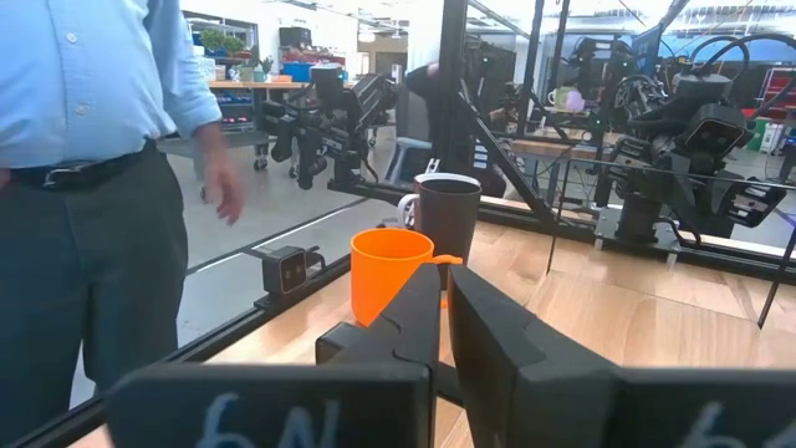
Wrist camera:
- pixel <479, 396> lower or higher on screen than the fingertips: lower
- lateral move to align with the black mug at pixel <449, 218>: right by 5 centimeters
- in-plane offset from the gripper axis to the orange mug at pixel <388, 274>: left by 2 centimeters, down by 13 centimeters
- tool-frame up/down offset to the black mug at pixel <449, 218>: down by 11 centimeters
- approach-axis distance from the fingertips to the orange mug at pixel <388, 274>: 26 centimeters
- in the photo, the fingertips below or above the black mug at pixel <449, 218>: below
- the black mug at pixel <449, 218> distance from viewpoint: 50 centimeters
